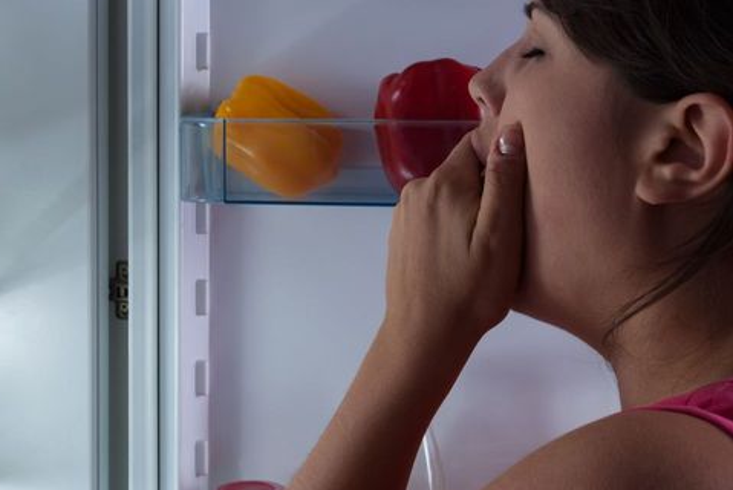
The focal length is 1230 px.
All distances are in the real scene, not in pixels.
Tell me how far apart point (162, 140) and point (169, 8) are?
15 centimetres

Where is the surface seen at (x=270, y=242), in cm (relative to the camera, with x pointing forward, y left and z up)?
(145, 11, 0)

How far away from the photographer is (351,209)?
145cm

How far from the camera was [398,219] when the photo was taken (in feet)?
3.08

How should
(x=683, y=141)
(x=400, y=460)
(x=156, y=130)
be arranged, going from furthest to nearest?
1. (x=156, y=130)
2. (x=400, y=460)
3. (x=683, y=141)

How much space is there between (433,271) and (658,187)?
21 centimetres

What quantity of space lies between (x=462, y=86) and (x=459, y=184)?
40 centimetres

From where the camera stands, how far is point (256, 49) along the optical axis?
4.68 ft

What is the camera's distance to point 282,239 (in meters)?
1.45

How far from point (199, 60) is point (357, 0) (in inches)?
7.7

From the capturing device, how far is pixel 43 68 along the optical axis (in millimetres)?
1460

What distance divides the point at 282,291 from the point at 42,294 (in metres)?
0.30

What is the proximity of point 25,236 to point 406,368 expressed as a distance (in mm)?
756

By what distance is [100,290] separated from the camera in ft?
4.84

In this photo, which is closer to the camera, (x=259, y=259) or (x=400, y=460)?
(x=400, y=460)

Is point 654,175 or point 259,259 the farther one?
point 259,259

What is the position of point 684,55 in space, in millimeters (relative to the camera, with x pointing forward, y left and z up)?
(693, -178, 106)

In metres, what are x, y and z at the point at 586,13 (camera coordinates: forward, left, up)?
(0.74, -0.13, 0.14)

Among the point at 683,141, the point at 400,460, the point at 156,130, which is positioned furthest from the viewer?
the point at 156,130

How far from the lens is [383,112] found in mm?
1304

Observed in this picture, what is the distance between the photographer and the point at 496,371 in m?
1.42

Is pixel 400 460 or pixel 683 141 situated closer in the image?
pixel 683 141

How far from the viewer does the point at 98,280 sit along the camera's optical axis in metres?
1.47
